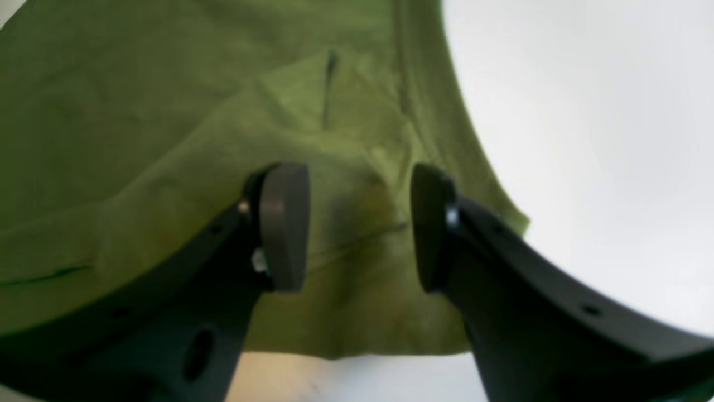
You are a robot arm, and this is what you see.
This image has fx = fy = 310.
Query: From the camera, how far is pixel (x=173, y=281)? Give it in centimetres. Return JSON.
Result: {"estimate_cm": 6.2}
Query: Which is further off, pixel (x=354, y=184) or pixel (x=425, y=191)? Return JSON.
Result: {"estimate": "pixel (x=354, y=184)"}
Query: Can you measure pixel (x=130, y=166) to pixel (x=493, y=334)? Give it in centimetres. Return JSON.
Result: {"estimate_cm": 22.8}
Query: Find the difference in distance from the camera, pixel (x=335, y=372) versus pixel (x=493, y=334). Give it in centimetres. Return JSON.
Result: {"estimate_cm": 7.6}
